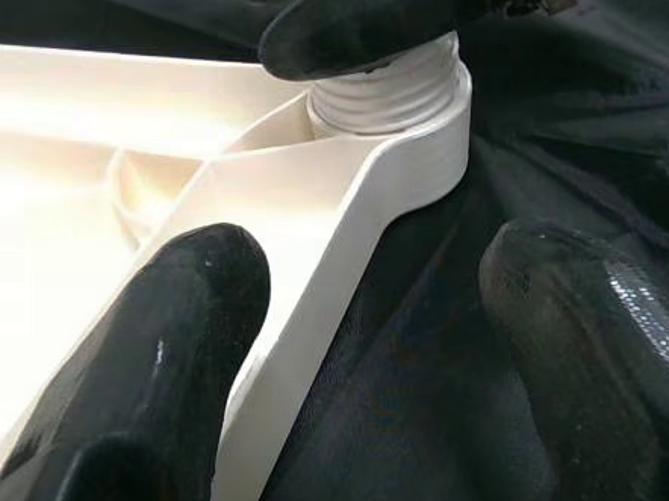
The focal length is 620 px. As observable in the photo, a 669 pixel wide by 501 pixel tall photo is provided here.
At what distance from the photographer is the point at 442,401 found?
0.535 feet

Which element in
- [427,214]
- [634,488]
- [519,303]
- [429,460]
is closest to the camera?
[634,488]

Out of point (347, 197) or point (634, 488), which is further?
point (347, 197)

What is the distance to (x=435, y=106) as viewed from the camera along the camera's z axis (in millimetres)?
176

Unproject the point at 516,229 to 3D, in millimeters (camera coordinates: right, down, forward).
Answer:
(27, -3, 93)

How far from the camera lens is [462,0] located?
5.44 inches

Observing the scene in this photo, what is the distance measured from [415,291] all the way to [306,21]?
0.085 meters

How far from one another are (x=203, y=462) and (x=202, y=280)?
0.021 meters

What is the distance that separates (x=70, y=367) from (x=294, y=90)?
0.153m

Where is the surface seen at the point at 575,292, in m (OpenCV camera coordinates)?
(0.028, 0.005, 0.073)

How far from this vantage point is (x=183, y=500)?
0.065 m

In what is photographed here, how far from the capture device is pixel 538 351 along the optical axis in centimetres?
8.3

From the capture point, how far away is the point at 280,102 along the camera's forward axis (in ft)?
0.671

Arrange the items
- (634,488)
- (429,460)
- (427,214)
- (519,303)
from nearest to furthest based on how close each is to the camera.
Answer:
(634,488) → (519,303) → (429,460) → (427,214)

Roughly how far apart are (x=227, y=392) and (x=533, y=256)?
4.5 cm

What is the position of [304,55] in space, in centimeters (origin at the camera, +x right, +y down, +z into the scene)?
(-0.7, -4.8, 14.9)

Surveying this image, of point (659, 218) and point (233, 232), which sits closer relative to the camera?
point (233, 232)

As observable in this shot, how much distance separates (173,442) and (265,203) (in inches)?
5.06

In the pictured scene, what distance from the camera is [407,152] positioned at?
0.583 ft

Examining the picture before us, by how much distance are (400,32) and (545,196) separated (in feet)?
0.279

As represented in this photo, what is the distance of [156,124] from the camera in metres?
0.223

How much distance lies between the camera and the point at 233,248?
8.8cm

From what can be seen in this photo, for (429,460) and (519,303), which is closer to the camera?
(519,303)
